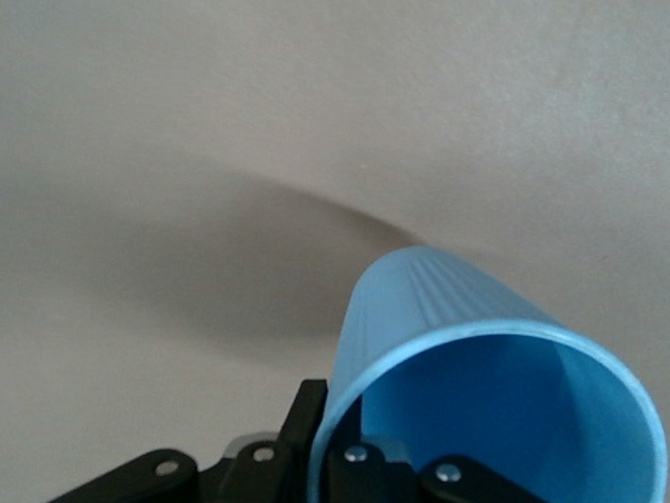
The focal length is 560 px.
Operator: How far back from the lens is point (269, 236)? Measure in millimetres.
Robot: approx. 231 mm
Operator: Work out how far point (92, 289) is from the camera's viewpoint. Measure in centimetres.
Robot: approx. 23.5 cm
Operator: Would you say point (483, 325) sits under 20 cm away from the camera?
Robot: yes
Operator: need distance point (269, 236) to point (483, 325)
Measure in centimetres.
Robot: approx. 13.3 cm
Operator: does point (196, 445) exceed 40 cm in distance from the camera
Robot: no
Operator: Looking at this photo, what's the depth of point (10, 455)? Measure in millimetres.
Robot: approx. 260 mm
